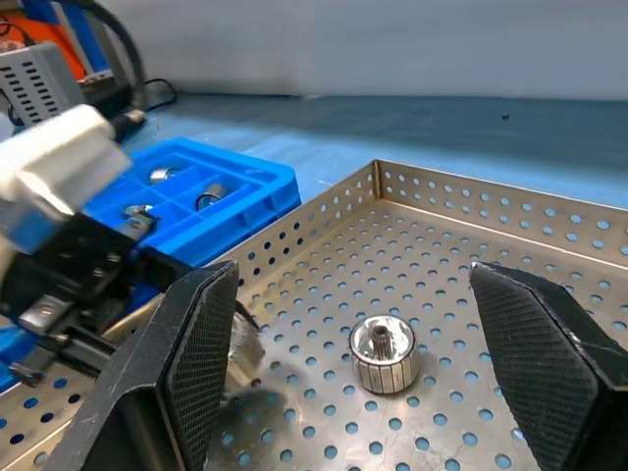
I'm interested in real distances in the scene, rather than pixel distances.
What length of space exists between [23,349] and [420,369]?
0.20 meters

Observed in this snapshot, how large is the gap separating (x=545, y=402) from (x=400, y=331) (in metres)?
0.12

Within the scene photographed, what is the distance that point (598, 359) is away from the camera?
2.39 inches

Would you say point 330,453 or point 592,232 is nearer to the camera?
point 330,453

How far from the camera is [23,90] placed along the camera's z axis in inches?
23.08

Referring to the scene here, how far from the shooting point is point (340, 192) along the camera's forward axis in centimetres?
31.1

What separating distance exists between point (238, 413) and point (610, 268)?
0.745ft

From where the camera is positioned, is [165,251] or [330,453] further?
[165,251]

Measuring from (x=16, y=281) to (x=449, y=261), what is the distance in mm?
236

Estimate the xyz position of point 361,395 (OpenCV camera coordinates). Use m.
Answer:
(0.025, 0.077, 0.187)

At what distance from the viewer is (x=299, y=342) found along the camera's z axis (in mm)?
224

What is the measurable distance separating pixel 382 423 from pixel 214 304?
126 millimetres

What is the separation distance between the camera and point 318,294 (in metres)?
0.26

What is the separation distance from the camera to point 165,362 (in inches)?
2.43

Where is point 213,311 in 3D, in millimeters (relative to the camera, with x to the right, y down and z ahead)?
(-21, 16, 83)

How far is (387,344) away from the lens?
0.18 m

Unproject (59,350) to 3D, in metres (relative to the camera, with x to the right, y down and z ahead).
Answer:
(-0.099, 0.044, 0.150)

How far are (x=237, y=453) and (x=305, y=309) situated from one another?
94mm

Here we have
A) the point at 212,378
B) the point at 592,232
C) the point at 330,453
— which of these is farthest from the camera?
the point at 592,232

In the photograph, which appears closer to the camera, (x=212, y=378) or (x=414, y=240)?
(x=212, y=378)

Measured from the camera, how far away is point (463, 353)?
197mm

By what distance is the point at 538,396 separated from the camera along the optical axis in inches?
2.89

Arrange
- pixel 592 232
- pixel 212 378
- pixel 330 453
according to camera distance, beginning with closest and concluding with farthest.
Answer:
pixel 212 378 → pixel 330 453 → pixel 592 232
